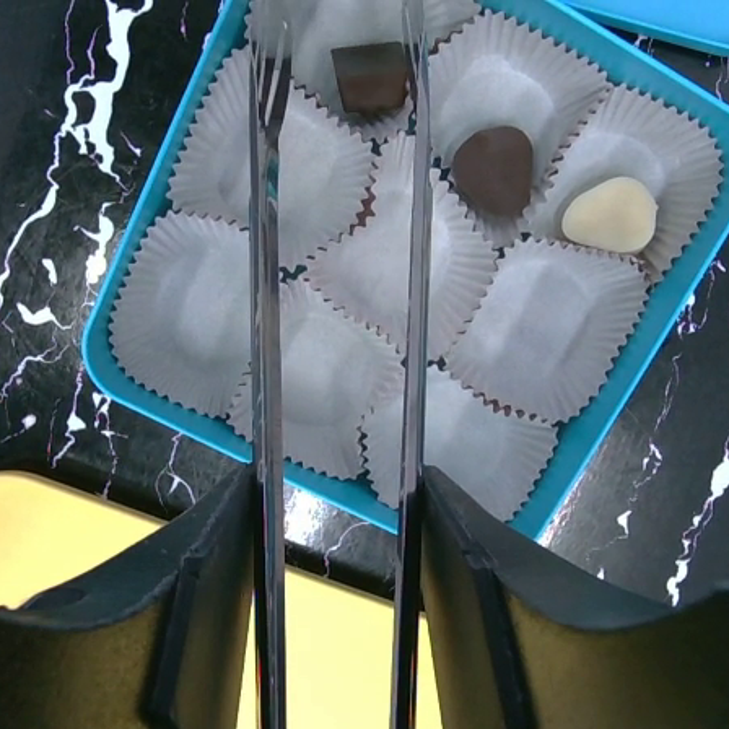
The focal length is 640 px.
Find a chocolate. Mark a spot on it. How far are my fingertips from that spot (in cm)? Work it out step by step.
Where the fingertips would meet: pixel (335, 480), depth: about 14.9 cm
Chocolate: pixel (493, 158), depth: about 24.3 cm
Forward = object depth - fingertip depth = 24.3 - 14.9 = 9.4 cm
Right of the fingertips: about 5.9 cm
Down from the fingertips: about -11.1 cm
Straight-line distance = sqrt(forward^2 + right^2 + down^2) = sqrt(9.4^2 + 5.9^2 + (-11.1)^2) = 15.7 cm
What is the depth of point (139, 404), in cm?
22.8
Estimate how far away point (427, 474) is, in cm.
13.6
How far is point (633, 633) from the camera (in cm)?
4.3
